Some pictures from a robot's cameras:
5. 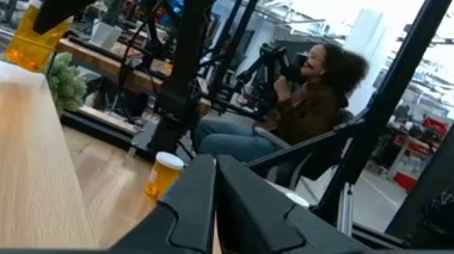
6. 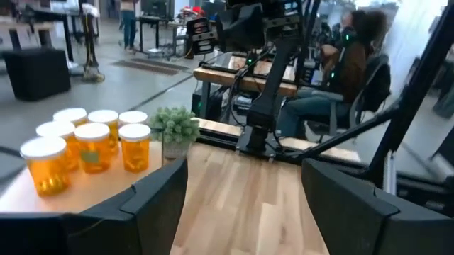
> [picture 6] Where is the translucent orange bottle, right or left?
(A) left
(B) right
A
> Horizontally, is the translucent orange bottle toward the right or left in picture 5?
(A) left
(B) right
A
